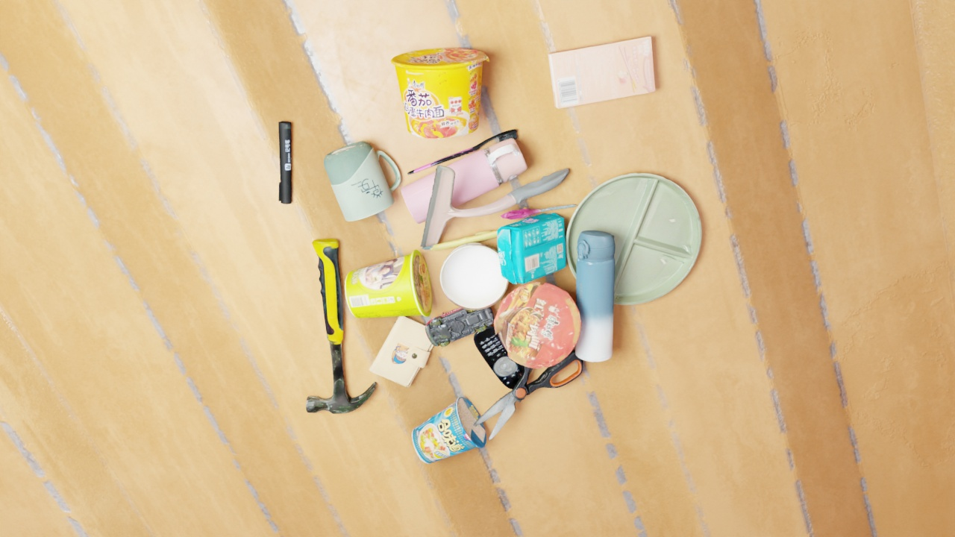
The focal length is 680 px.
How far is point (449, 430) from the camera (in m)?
1.18
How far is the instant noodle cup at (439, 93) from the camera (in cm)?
101.6
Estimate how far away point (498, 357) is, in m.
1.20
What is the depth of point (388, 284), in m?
1.07
